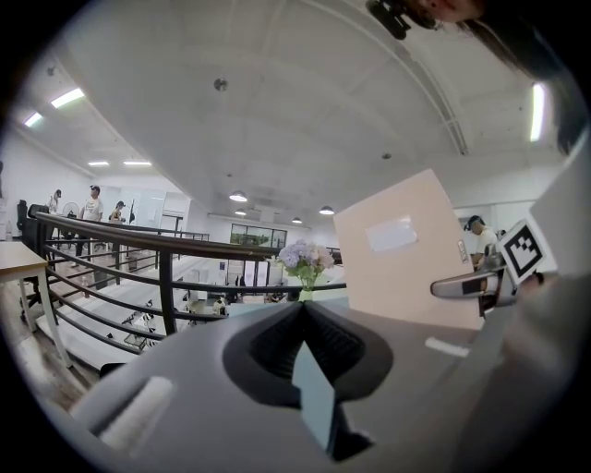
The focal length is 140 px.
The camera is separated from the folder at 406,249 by 0.21 m.
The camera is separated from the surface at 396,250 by 0.23 m.
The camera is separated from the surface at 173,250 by 0.52 m.
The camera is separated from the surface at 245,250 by 0.64 m.
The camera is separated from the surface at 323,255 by 0.43 m.
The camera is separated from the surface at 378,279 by 0.25 m.
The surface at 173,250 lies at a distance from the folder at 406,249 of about 0.83 m.
